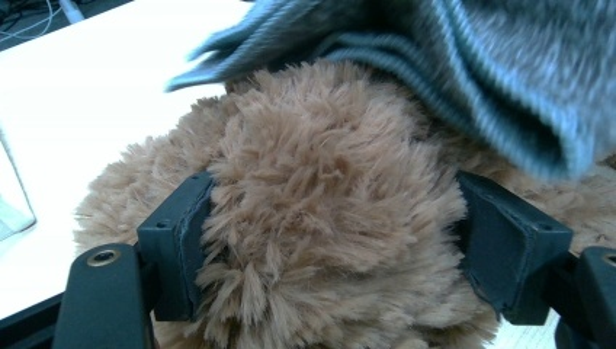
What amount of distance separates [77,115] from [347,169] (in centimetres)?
26.2

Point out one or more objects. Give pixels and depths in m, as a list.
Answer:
- bear [326,218]: 0.073 m

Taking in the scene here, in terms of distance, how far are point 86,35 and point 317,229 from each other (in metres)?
0.367

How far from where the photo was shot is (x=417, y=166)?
8.2 centimetres

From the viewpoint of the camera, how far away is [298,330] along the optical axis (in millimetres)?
60

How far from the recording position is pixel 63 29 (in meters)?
0.324

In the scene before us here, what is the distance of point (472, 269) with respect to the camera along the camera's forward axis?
78 millimetres

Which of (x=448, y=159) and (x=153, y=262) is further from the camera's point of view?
(x=448, y=159)

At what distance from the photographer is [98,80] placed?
274 millimetres

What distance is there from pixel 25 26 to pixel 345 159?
210.6cm

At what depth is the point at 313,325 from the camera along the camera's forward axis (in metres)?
0.060

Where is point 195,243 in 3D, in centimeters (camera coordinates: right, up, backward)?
(-2.5, -1.5, -6.9)

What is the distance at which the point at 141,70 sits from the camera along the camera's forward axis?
10.99 inches

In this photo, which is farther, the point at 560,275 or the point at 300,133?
the point at 300,133

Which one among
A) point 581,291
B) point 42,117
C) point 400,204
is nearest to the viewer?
point 581,291

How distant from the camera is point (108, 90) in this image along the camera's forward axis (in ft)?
0.871

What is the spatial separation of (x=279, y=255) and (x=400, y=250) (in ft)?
0.088

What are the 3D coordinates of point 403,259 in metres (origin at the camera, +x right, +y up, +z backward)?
(0.021, -0.019, -0.071)
